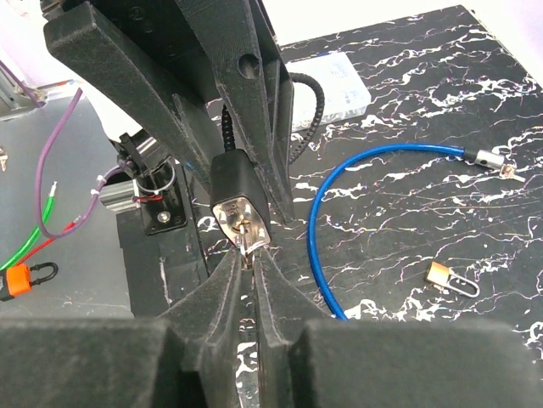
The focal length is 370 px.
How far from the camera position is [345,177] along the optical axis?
24.91 inches

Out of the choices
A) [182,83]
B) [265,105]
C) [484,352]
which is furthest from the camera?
[182,83]

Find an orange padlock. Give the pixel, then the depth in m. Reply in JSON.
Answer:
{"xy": [19, 279], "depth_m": 0.522}

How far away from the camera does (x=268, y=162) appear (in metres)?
0.164

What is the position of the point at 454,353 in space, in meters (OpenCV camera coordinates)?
(0.016, 0.013, 0.033)

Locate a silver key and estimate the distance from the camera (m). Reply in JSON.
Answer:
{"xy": [243, 240], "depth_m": 0.153}

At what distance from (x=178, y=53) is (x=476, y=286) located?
1.762 ft

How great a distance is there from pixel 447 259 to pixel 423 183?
13.6cm

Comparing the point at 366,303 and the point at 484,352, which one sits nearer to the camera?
the point at 484,352

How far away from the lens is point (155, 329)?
37 mm

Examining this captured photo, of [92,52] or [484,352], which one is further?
[92,52]

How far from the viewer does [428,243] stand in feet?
1.879

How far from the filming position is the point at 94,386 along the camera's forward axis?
0.029 m

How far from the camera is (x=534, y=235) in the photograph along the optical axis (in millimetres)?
580

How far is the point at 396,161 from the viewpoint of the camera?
650mm

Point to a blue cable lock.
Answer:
[363, 154]

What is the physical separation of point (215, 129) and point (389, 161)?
51.4cm

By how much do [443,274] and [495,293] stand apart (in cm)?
7.7

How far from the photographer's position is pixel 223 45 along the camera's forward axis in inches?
5.20

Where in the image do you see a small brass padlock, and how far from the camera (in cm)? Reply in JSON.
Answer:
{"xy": [447, 276], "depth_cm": 53.8}

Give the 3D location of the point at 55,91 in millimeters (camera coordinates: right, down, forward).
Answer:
(-453, -236, 744)
